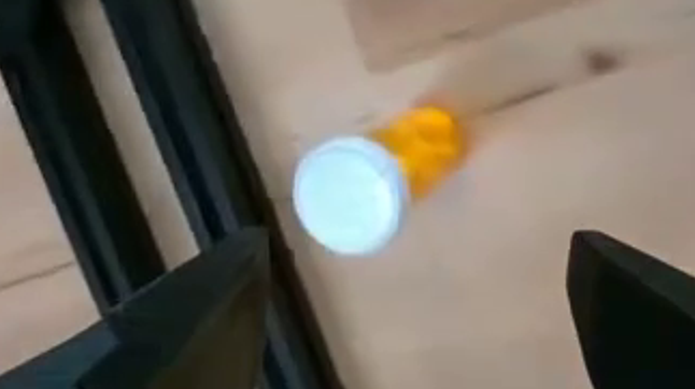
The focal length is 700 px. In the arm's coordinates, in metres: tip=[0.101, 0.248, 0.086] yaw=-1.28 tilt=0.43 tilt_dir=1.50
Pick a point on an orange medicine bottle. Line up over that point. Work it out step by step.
Orange medicine bottle: pixel (416, 147)
Where the gripper would land: (538, 149)
Gap right in the image ≈ -0.027 m
Gap up in the image ≈ 0.003 m
Image right, in the arm's axes = (cos(yaw), sin(yaw)) = (cos(-1.28), sin(-1.28)) = (0.287, -0.958)
Image up, in the arm's axes = (-sin(yaw), cos(yaw)) = (0.958, 0.287)
Move = gap right × image right + gap up × image up = -0.027 × (0.287, -0.958) + 0.003 × (0.958, 0.287) = (-0.005, 0.027) m
Goal = tip + move = (0.101, 0.248) + (-0.005, 0.027) = (0.096, 0.275) m
Distance to move = √((-0.005)² + 0.027²) = 0.027 m
Lined up before moving (within 0.02 m)? 0.027 ≥ 0.02, so no
